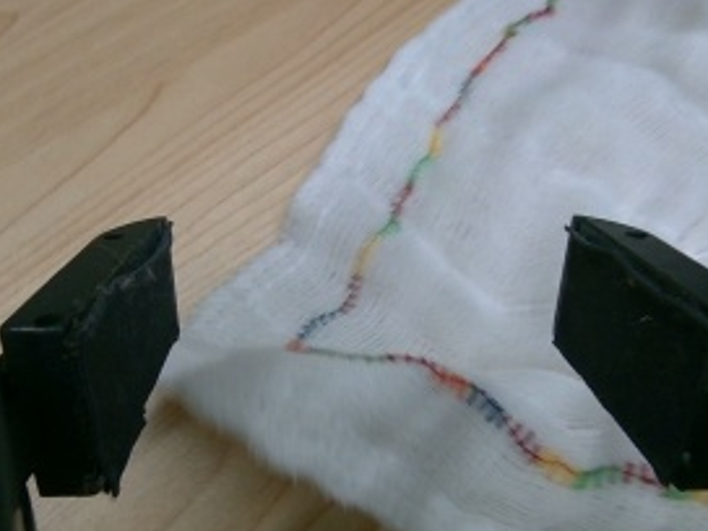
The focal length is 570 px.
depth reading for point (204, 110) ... 17.6 cm
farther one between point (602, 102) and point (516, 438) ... point (602, 102)
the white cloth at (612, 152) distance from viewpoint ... 18.4 cm
